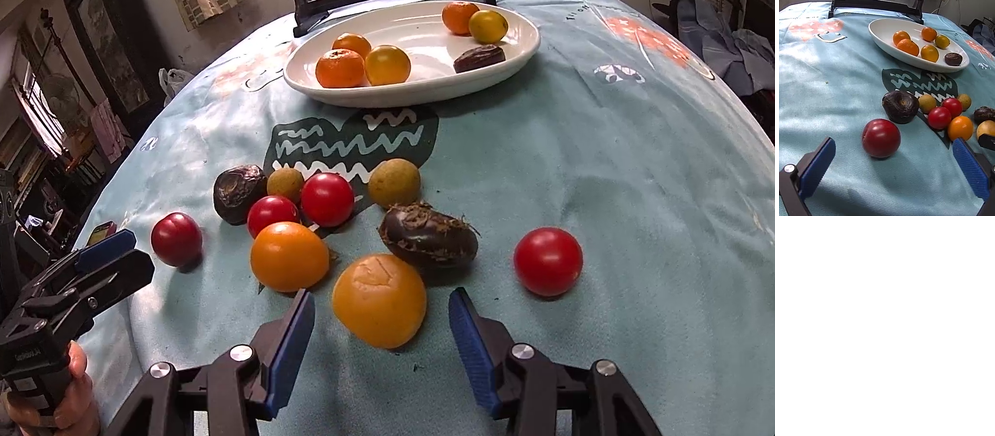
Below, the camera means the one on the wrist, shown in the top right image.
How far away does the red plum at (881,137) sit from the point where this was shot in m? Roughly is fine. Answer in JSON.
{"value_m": 0.13}

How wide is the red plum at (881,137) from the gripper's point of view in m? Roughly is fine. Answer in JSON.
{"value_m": 0.04}

